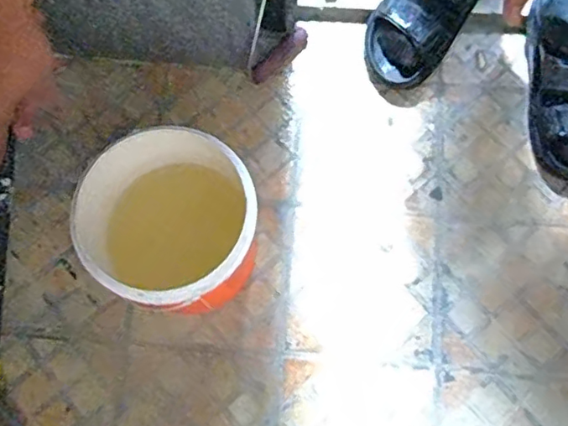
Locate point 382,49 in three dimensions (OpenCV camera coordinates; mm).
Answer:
(143, -237, 807)

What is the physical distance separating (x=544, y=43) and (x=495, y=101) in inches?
4.56

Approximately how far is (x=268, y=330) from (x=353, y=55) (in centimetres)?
42.7

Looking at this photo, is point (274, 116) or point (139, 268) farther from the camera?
point (274, 116)

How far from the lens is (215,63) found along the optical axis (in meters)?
0.80

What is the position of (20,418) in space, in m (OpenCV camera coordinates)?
(-0.327, 0.255, 0.688)

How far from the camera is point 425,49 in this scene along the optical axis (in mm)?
791

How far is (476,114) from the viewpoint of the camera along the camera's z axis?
2.679 feet

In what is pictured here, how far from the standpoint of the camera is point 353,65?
83.7 cm

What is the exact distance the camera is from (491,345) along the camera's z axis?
0.73m

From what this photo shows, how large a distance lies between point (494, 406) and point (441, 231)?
0.23m

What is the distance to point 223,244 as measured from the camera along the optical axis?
2.527 ft

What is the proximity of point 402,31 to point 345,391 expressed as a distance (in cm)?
50.0

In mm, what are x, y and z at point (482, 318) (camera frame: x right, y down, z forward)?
(262, 139, 733)

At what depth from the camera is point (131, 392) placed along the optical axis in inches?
27.68

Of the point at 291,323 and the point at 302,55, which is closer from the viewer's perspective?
the point at 291,323

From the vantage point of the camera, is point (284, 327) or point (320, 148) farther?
point (320, 148)

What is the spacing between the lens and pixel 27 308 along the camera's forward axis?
720 mm

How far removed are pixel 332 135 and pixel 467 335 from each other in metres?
0.33

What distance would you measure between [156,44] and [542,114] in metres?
0.55

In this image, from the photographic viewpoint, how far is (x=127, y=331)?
2.381ft
